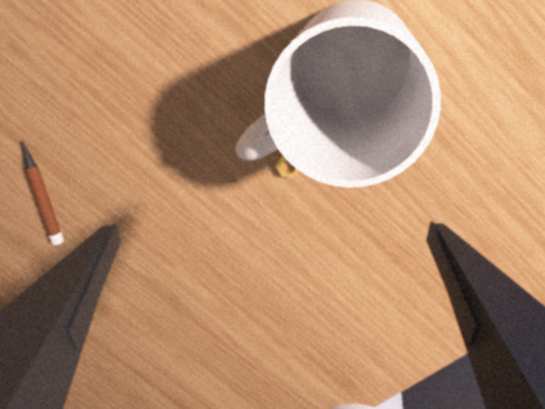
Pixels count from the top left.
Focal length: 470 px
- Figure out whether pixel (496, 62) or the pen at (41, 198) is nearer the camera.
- Pixel (496, 62)
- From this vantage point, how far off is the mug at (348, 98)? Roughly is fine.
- 0.32m
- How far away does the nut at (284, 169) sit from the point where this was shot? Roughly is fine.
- 0.35m
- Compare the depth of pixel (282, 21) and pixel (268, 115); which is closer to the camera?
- Pixel (268, 115)
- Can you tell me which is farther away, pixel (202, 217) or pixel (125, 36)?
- Pixel (202, 217)
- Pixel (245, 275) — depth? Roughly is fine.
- 0.40m
